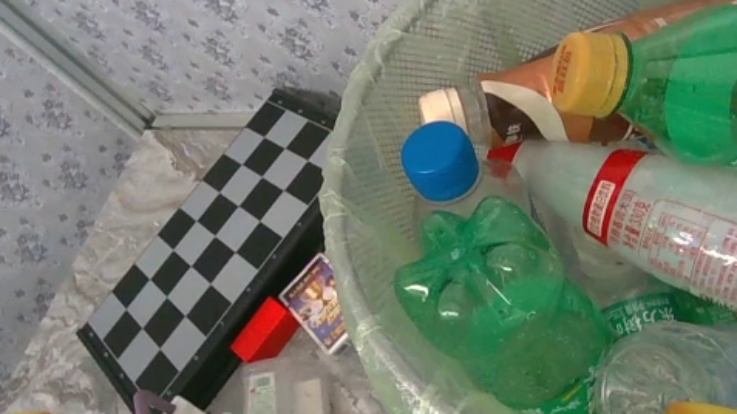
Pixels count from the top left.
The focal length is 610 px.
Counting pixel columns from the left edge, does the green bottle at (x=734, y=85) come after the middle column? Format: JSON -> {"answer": "yes"}
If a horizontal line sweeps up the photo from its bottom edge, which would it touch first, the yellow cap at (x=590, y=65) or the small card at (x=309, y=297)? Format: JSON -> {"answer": "the small card"}
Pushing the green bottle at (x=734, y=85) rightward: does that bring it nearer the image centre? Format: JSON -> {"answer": "no"}
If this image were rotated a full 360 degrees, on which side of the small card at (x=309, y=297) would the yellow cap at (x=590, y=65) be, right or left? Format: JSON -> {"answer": "right"}
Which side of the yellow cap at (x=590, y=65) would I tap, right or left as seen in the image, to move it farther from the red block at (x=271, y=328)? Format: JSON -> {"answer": "left"}
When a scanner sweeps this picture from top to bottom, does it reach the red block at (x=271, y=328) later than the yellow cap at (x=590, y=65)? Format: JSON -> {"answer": "yes"}
